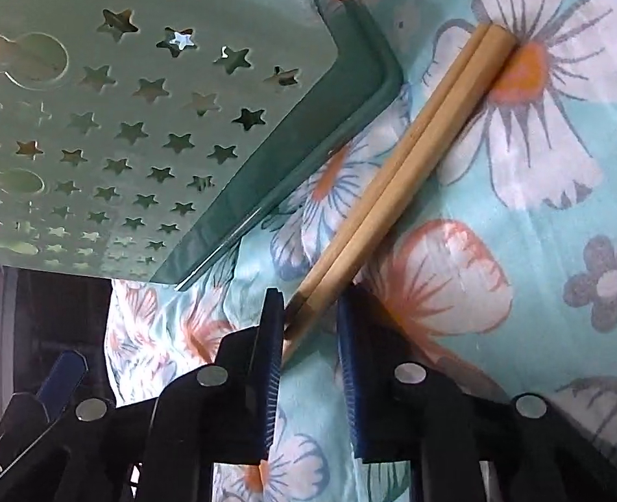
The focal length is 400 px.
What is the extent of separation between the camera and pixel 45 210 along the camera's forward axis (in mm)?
135

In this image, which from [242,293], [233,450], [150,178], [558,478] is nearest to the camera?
[558,478]

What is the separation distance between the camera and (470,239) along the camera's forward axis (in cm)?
8.5

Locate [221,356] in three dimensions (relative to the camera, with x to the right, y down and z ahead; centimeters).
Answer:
(-2.2, 2.7, 9.7)

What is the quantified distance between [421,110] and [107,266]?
17.4 cm

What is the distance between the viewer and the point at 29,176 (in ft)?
0.376

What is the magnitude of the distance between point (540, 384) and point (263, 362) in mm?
62

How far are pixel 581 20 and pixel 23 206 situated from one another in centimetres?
18.8

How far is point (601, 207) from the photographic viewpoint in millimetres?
60

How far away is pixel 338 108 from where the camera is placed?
4.66 inches

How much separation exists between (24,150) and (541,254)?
5.76 inches

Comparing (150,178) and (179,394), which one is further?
(150,178)

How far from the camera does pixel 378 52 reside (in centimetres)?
11.3

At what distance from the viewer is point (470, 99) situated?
8.2 cm

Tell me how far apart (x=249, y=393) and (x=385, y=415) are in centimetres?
2.9

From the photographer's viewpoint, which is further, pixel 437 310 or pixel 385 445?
pixel 437 310

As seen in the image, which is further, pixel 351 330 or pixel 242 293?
pixel 242 293

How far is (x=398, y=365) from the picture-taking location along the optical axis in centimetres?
8.6

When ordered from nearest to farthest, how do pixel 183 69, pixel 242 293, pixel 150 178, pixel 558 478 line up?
pixel 558 478 < pixel 183 69 < pixel 150 178 < pixel 242 293

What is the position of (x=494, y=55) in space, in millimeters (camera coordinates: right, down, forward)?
(43, -43, 76)

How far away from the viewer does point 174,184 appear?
14.1 centimetres

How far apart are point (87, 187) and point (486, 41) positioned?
13.6 cm

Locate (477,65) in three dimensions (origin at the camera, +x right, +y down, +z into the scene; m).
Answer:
(0.040, -0.042, 0.079)
